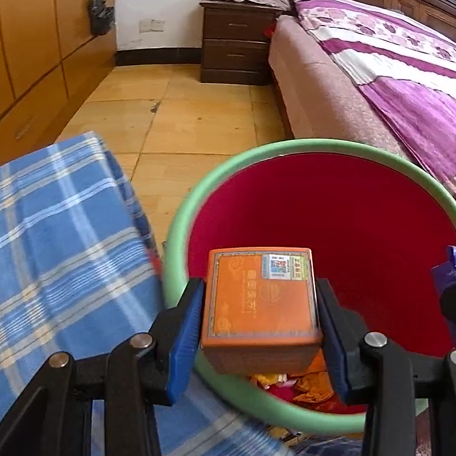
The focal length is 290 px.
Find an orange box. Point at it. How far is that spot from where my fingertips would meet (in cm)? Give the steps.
Where the fingertips would meet: pixel (262, 286), depth ≈ 13.1 cm
Orange box: pixel (259, 312), depth ≈ 10.0 cm
Ahead = object depth − fingertip depth = 10.0 − 13.1 = -3.1 cm
Right of the fingertips ≈ -0.1 cm
Down from the fingertips ≈ 0.2 cm
Total distance = √(ahead² + right² + down²) = √((-3.1)² + (-0.1)² + 0.2²) = 3.1 cm
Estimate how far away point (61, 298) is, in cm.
16.2
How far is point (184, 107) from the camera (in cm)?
142.5
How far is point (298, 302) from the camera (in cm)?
10.2
